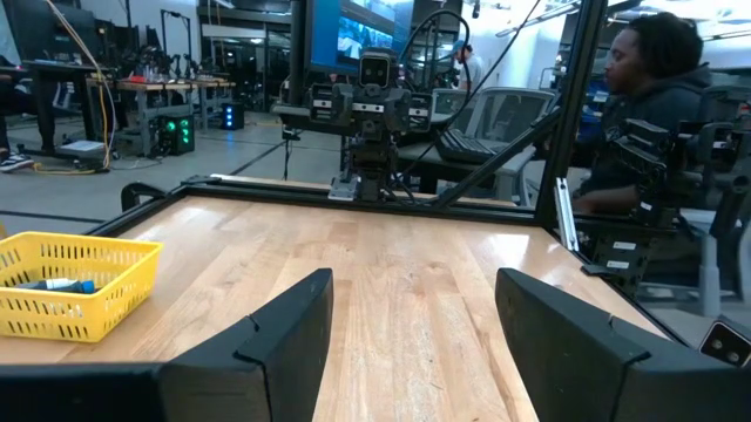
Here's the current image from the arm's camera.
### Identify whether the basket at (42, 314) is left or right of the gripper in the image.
left

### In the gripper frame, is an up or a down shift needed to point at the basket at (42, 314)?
down

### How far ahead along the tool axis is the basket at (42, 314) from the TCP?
17.3 centimeters

